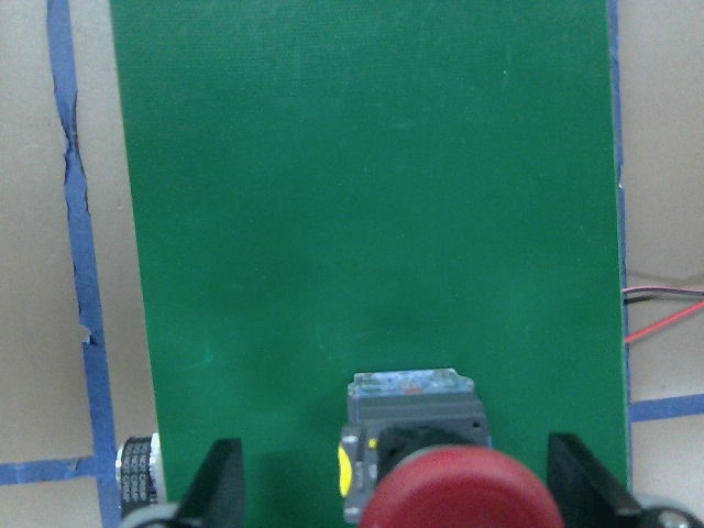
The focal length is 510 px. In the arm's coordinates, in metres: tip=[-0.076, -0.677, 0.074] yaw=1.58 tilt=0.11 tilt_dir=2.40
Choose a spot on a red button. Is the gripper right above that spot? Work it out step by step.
Red button: pixel (461, 498)
Where the gripper would land: (391, 448)
Gap right in the image ≈ 0.008 m
Gap up in the image ≈ 0.008 m, after correcting for the viewing angle (in raw pixels, the point is below the landing spot)
Image right, in the arm's axes = (cos(yaw), sin(yaw)) = (cos(1.58), sin(1.58)) = (-0.009, 1.000)
Image up, in the arm's axes = (-sin(yaw), cos(yaw)) = (-1.000, -0.009)
Move = gap right · image right + gap up · image up = 0.008 · (-0.009, 1.000) + 0.008 · (-1.000, -0.009) = (-0.008, 0.008) m
Goal = tip + move = (-0.076, -0.677) + (-0.008, 0.008) = (-0.084, -0.669) m
Length of the move = √((-0.008)² + 0.008²) = 0.011 m
Lined up (within 0.02 m)? 0.011 < 0.02, so yes
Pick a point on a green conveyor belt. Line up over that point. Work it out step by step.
Green conveyor belt: pixel (363, 220)
Where the gripper would land: (391, 448)
Gap right in the image ≈ -0.007 m
Gap up in the image ≈ 0.071 m
Image right, in the arm's axes = (cos(yaw), sin(yaw)) = (cos(1.58), sin(1.58)) = (-0.009, 1.000)
Image up, in the arm's axes = (-sin(yaw), cos(yaw)) = (-1.000, -0.009)
Move = gap right · image right + gap up · image up = -0.007 · (-0.009, 1.000) + 0.071 · (-1.000, -0.009) = (-0.071, -0.008) m
Goal = tip + move = (-0.076, -0.677) + (-0.071, -0.008) = (-0.147, -0.685) m
Length of the move = √((-0.071)² + (-0.008)²) = 0.071 m
Lined up to begin with (within 0.02 m)? 0.071 ≥ 0.02, so no
